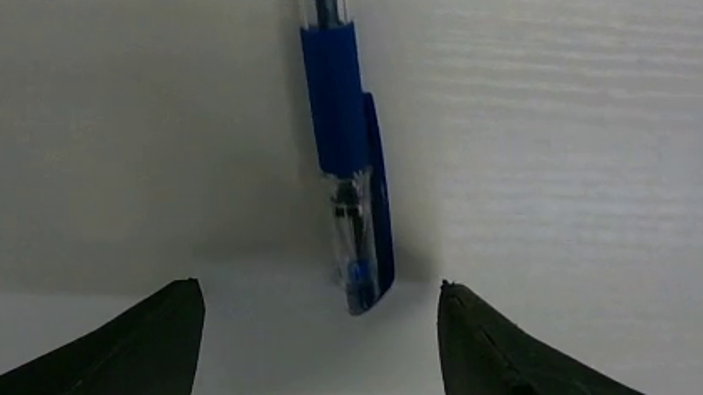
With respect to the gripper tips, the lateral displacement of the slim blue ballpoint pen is 0.7 centimetres to the right.
